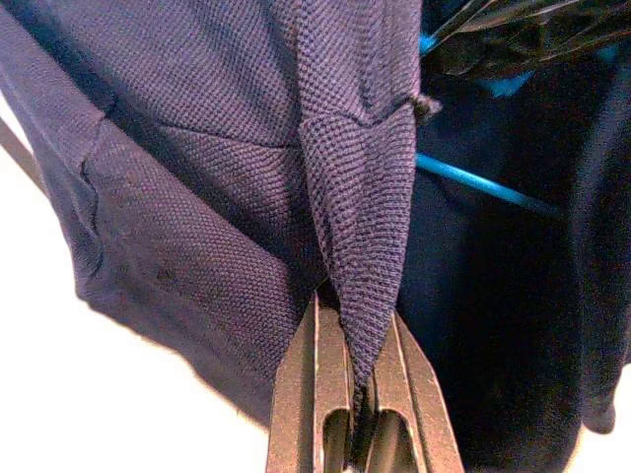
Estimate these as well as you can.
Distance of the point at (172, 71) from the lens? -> 3.9 inches
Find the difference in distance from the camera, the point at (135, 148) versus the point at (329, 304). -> 1.2 inches
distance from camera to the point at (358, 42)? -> 3.0 inches
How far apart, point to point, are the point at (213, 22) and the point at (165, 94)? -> 0.8 inches
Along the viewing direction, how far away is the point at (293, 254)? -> 4.2 inches
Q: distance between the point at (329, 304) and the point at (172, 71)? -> 2.7 inches
